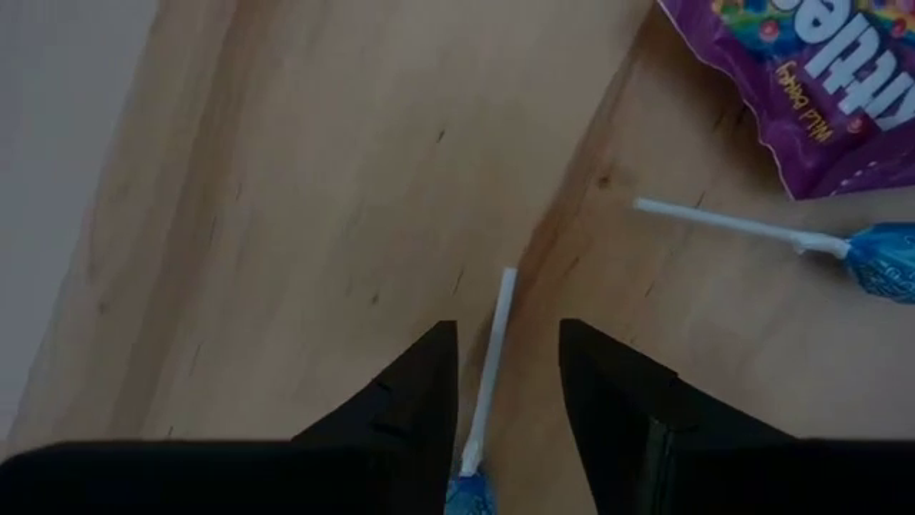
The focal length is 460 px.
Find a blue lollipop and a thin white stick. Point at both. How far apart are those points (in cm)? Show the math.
Blue lollipop: pixel (875, 252), depth ≈ 10.5 cm
Thin white stick: pixel (472, 457), depth ≈ 11.9 cm
Difference across the image ≈ 10.6 cm
Depth difference = 11.9 - 10.5 = 1.4 cm
Distance = sqrt(difference across the image^2 + depth difference^2) = sqrt(10.6^2 + 1.4^2) = 10.7 cm
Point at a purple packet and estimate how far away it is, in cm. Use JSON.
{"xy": [815, 56], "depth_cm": 9.5}
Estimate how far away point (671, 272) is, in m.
0.12
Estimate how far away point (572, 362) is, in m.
0.09
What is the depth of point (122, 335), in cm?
10.6
